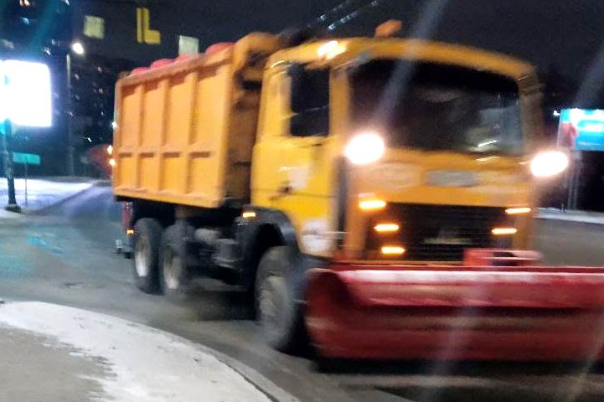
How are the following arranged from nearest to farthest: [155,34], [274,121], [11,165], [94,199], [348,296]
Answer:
[348,296]
[274,121]
[155,34]
[11,165]
[94,199]

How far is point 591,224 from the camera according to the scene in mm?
35227

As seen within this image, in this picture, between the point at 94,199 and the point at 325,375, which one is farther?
the point at 94,199

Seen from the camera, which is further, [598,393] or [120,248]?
[120,248]

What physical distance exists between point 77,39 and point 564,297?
1783 inches

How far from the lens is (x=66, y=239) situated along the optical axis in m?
19.3

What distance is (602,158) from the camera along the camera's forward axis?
218ft

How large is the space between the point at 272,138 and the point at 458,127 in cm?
209

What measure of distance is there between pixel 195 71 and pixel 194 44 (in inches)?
313

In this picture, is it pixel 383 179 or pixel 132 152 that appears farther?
pixel 132 152

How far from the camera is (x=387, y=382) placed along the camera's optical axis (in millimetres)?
7067

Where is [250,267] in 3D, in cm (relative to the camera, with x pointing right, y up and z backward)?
(-60, -77, -898)

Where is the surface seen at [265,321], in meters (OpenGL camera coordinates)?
(-0.40, -1.32, -8.48)

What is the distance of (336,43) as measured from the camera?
7.70m

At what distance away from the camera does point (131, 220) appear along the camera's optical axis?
1342cm

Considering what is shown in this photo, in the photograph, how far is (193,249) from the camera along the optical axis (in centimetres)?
1079

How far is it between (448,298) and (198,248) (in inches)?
192

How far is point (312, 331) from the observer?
696 centimetres

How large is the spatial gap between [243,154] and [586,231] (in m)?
23.2

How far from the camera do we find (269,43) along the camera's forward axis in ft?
30.1

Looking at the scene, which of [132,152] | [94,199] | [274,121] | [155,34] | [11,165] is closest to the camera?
[274,121]

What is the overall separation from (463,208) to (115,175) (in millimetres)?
7680

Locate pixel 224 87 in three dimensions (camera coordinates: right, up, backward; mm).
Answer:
(-916, 1350, -9277)
